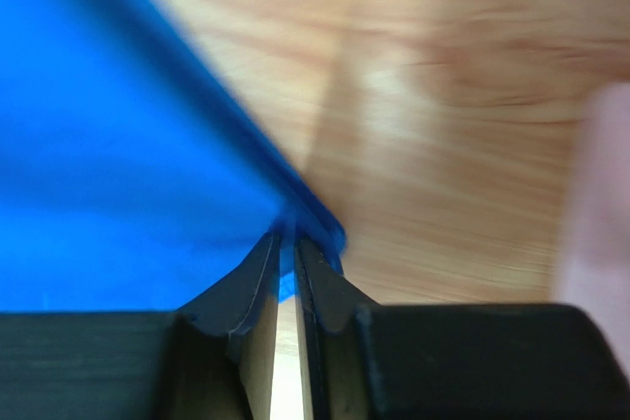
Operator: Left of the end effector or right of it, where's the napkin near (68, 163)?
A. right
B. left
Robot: B
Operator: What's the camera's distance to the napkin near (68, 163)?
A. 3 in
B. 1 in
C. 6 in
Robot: C
